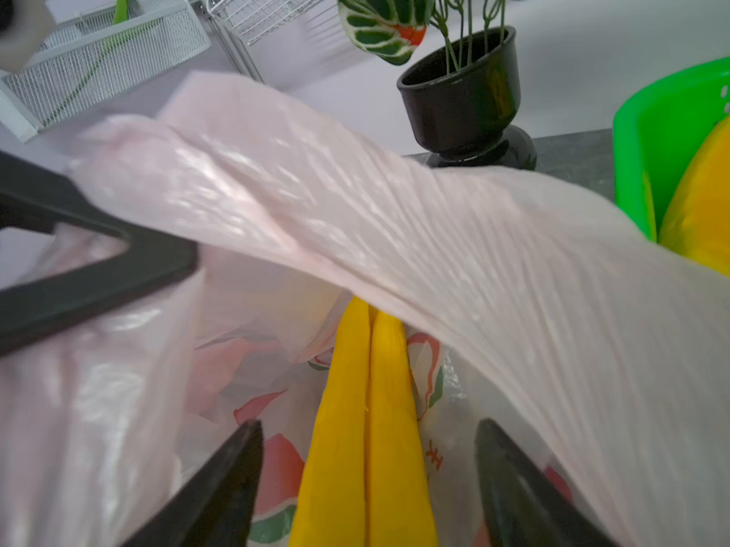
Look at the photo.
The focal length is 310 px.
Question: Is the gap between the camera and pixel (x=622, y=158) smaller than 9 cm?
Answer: no

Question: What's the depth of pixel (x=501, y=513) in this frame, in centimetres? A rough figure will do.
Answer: It's roughly 8 cm from the lens.

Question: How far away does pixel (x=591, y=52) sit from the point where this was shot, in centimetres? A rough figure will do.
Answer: It's 37 cm away.

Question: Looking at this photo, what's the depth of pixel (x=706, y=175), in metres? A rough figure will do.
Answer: Estimated at 0.23 m.

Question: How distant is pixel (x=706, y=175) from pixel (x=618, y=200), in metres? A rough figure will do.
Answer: Straight line: 0.11 m.

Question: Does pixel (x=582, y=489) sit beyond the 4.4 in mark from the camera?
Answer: no

